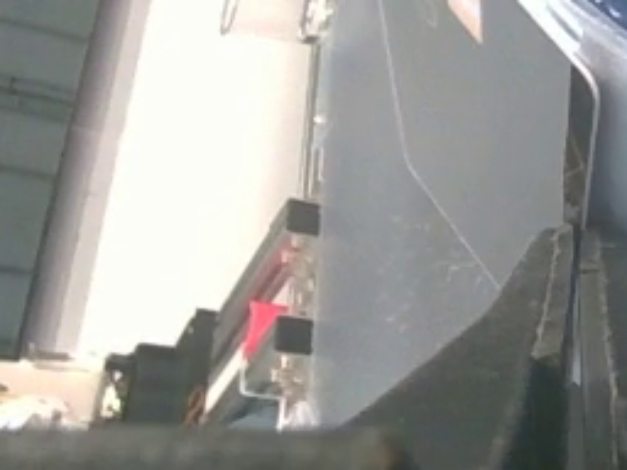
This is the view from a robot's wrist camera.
> Camera-to-point at [13, 417] range?
That's 1.14 m.
> I'm wondering how far the point at [135, 410] is from the point at [189, 79].
1.57 m or so.
> How far do you reckon the point at [395, 155] is from the point at [13, 417]?
They're about 0.55 m apart.
> Which is farther from the spot the photo was taken from, the point at [177, 59] or the point at [395, 155]?
It would be the point at [177, 59].
> Tell me the distance from the viewpoint to the point at [187, 57].
The camera is 2.64 m from the point at [187, 57].
> Work out how far the point at [189, 79] is from the camera's viewpoint.
Roughly 2.63 m from the viewpoint.
> Is the point at [135, 410] more in the foreground than the point at [79, 172]?
yep
> How far is the point at [177, 59] from the point at [79, 172]?
They're about 0.34 m apart.
